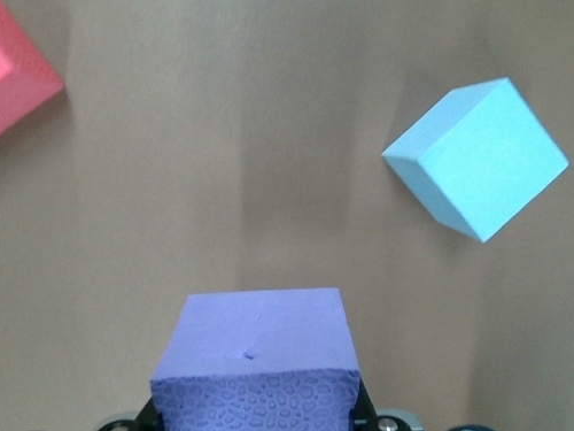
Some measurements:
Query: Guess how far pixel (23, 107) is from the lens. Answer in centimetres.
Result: about 24.3cm
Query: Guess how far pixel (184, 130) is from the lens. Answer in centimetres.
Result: about 26.4cm
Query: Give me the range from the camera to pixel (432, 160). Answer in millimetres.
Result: about 219mm
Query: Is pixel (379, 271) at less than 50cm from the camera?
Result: yes
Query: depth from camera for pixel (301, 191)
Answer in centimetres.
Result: about 27.6cm
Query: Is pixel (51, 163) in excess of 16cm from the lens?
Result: yes
